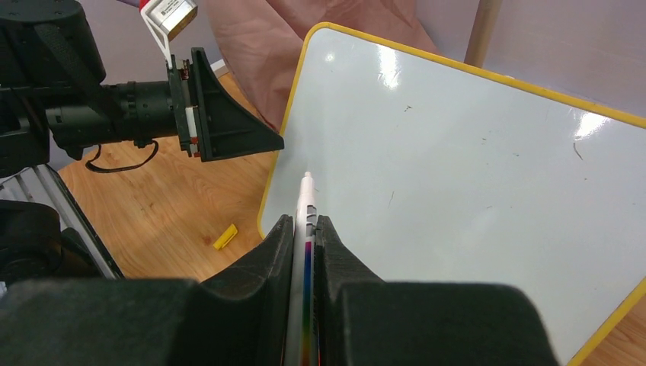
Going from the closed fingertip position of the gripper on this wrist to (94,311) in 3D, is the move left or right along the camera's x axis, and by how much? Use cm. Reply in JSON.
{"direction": "left", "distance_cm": 1.6}

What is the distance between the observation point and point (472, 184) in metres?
0.28

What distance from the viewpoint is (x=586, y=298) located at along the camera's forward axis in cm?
24.5

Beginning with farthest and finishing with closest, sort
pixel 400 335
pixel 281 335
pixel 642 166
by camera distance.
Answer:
pixel 642 166 > pixel 281 335 > pixel 400 335

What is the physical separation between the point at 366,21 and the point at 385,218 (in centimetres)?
47.4

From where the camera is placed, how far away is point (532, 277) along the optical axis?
0.26 m

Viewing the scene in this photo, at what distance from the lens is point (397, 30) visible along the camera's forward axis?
689 millimetres

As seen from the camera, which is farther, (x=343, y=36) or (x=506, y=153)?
(x=343, y=36)

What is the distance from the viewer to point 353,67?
32.5 centimetres

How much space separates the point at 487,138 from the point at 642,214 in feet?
0.36

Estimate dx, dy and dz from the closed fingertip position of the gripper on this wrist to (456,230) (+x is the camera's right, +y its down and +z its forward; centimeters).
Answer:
(12.9, 2.5, 14.4)

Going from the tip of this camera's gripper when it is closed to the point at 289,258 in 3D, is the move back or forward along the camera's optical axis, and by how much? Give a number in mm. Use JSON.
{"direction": "back", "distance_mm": 34}

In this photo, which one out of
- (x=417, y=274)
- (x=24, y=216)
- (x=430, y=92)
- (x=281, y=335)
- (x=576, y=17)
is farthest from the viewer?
(x=576, y=17)

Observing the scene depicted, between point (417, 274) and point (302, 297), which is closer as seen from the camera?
point (302, 297)

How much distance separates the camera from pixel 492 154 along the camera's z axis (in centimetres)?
26.6

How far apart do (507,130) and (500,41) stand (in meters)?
0.46

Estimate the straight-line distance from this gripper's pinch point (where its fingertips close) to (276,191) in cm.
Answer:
26.8

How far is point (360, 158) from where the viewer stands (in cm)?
33.6

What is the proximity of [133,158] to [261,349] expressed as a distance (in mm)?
639

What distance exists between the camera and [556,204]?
0.25m

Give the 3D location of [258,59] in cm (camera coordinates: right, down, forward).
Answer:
(-7.4, -14.6, 39.4)

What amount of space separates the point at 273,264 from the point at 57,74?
0.920 ft

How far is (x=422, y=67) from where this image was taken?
28.7 centimetres

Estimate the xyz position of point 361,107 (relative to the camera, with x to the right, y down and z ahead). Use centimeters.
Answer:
(4.1, -7.3, 32.6)

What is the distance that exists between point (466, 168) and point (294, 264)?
0.21m

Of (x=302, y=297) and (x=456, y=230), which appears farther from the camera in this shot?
(x=456, y=230)

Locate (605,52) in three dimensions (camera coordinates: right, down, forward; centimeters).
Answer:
(44.9, -20.1, 51.0)
